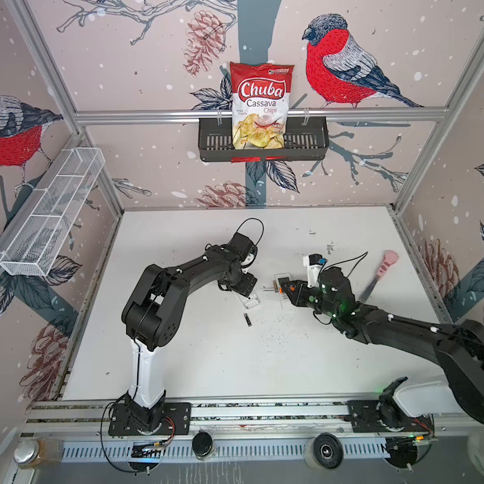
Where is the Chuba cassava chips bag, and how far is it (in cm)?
(260, 94), 84.3 cm
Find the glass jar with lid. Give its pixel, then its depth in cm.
(28, 452), 61.1 cm
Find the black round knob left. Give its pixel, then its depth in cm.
(203, 446), 62.3 cm
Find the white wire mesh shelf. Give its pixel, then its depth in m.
(32, 247), 0.718 m
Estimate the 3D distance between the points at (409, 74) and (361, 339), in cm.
78.9
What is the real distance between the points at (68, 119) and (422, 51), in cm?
108.3
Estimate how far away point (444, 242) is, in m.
0.995
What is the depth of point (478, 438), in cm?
67.9
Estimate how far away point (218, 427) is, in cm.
73.4
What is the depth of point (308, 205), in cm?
126.8
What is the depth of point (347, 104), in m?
0.952
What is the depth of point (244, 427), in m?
0.734
